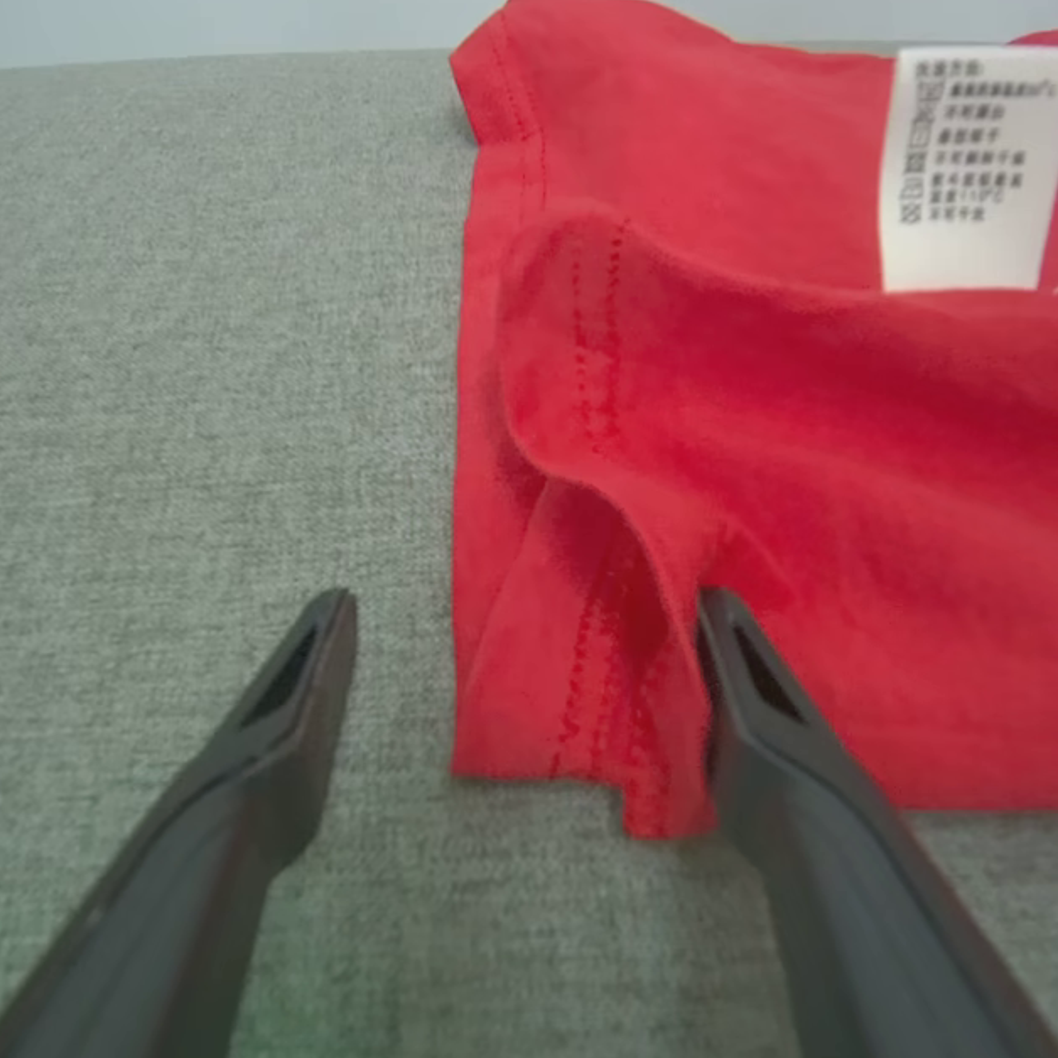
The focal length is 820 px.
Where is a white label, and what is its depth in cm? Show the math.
Position in the image: (981, 167)
Endpoints: (958, 289), (993, 47)
Apparent span = sqrt((993 - 958)^2 + (289 - 47)^2) = 245 px
True span ≈ 3.0 cm
Distance from the camera = focal length * true span / apparent span = 820 * 3.0 / 245 = 10.0 cm
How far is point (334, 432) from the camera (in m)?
0.134
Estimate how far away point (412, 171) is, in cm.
19.5
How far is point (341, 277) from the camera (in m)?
0.163
